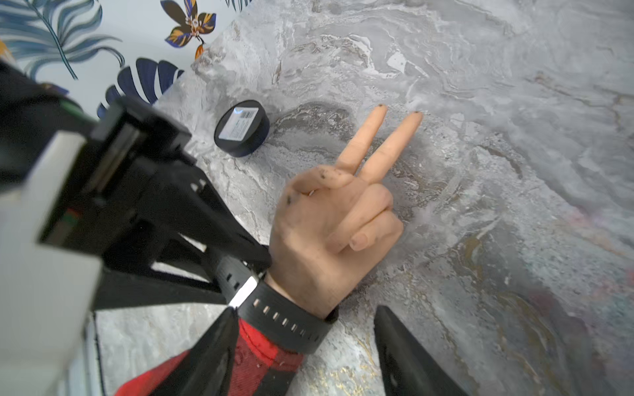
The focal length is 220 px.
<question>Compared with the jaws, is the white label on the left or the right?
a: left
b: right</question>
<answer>a</answer>
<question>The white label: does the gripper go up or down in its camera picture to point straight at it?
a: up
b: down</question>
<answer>a</answer>
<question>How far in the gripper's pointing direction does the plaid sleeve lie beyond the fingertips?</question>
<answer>1.7 cm</answer>
